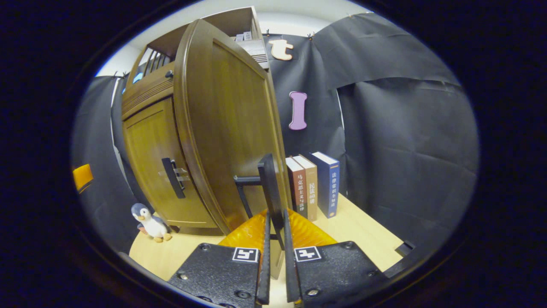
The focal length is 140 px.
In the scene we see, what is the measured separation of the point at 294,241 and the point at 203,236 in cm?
62.2

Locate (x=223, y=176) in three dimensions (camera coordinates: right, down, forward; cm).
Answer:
(-5.1, 2.2, 12.8)

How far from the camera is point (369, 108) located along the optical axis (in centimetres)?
58.9

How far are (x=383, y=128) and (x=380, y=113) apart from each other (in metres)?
0.096

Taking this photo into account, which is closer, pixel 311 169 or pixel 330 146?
pixel 311 169

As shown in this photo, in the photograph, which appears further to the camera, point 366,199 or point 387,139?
point 366,199

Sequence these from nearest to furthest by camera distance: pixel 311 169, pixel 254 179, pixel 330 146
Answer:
pixel 254 179 < pixel 311 169 < pixel 330 146

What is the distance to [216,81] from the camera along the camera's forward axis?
0.370 ft

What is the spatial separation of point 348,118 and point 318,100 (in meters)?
0.289

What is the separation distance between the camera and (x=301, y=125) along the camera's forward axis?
100.7 centimetres

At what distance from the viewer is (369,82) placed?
504 mm

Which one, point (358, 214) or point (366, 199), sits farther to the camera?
point (366, 199)

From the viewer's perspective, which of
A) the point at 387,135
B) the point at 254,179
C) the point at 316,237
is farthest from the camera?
the point at 387,135

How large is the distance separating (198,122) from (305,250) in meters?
0.132

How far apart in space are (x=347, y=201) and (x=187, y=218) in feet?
2.388

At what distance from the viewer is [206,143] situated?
0.109 metres

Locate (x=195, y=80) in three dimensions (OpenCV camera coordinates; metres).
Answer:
(-0.068, -0.075, 0.086)

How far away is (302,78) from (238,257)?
45.66 inches

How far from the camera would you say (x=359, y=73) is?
0.538m

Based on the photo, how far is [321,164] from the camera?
1.585 ft

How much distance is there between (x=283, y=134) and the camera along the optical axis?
101.0 cm

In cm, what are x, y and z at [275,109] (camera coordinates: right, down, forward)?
(0.2, -14.2, 34.2)

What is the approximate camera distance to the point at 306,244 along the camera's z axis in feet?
0.243
